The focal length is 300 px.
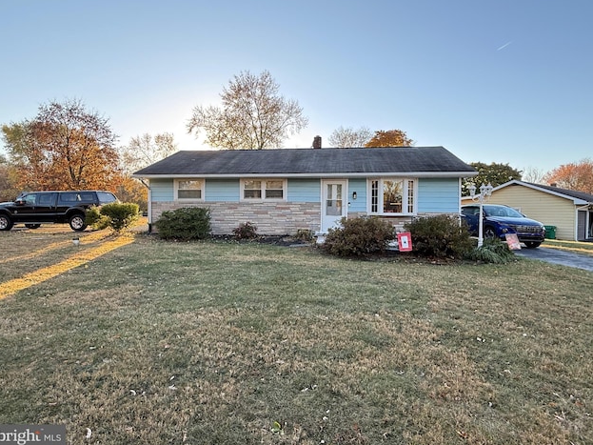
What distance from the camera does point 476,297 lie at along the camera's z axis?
5004 mm

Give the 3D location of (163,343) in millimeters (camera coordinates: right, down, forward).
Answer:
(-1414, 1282, 3167)

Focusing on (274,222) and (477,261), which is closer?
(477,261)

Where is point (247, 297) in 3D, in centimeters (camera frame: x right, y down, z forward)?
(-78, 118, 469)

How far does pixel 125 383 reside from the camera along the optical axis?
246 cm

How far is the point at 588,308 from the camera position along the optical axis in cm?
467

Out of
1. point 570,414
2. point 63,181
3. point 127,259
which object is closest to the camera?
point 570,414

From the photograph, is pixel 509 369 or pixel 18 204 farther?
pixel 18 204

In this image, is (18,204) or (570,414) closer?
(570,414)

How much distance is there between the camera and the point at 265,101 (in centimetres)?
2706

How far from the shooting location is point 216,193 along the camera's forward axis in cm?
1231

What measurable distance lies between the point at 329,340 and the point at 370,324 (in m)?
0.75

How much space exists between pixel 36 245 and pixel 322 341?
418 inches

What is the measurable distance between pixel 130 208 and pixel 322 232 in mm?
7973

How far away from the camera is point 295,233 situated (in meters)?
11.9

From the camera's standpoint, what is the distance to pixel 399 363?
112 inches

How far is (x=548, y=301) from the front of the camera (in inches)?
195

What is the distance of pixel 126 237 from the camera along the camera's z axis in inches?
452

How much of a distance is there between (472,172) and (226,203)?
9.33 m

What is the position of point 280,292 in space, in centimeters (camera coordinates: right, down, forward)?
(-27, 117, 502)

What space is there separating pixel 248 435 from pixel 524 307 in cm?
470

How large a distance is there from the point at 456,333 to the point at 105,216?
42.4 feet

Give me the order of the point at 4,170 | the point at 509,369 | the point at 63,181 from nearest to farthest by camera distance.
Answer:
1. the point at 509,369
2. the point at 63,181
3. the point at 4,170
